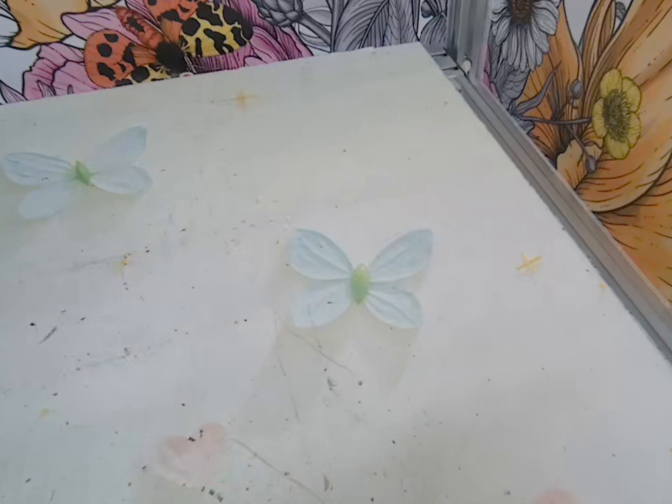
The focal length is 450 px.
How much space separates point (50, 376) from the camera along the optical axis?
292 millimetres

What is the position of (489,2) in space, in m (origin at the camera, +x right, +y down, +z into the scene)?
(0.173, -0.255, 0.506)

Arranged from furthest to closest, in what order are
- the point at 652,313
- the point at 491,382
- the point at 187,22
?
1. the point at 187,22
2. the point at 652,313
3. the point at 491,382

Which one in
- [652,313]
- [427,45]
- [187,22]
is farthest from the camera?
[427,45]

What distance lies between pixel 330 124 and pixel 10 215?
0.244 meters

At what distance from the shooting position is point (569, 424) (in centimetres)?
22.6

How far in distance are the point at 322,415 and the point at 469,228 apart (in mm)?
172

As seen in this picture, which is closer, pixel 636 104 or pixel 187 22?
pixel 636 104

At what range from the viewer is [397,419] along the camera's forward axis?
244mm

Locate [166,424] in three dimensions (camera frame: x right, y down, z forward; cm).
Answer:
(-9.0, 9.0, 26.2)

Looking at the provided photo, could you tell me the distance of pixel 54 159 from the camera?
1.396 feet

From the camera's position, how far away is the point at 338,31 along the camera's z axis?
0.531 metres

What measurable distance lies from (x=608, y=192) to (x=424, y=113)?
0.185 metres

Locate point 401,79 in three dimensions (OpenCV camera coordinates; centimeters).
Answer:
(7.0, -16.1, 47.6)

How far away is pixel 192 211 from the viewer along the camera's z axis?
373mm

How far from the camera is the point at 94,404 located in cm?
27.6

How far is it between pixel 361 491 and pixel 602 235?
306mm

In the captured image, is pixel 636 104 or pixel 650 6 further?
pixel 636 104

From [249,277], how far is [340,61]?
27.7cm

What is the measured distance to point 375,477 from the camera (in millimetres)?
225

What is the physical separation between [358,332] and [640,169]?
265 millimetres

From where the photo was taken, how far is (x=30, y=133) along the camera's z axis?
1.479ft
